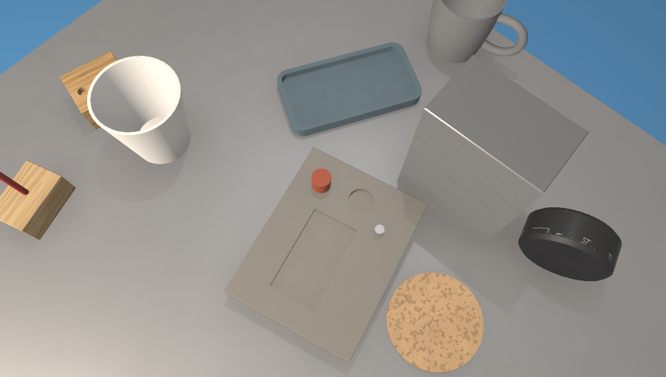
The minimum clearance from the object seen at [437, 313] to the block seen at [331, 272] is 9 millimeters.
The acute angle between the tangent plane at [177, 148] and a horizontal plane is 82 deg.
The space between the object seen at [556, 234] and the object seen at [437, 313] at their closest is 65 millimeters.
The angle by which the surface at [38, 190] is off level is 0 deg.
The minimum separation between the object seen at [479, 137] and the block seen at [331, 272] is 8 millimeters.
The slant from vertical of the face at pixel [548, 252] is 0 deg.
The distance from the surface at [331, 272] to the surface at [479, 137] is 192 millimeters.
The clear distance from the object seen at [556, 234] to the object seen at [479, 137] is 14 millimeters.
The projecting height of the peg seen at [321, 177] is 18 millimeters.
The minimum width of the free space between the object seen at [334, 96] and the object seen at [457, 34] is 33 millimeters.
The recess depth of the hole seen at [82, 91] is 8 millimeters.
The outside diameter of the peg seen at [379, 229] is 10 millimeters.
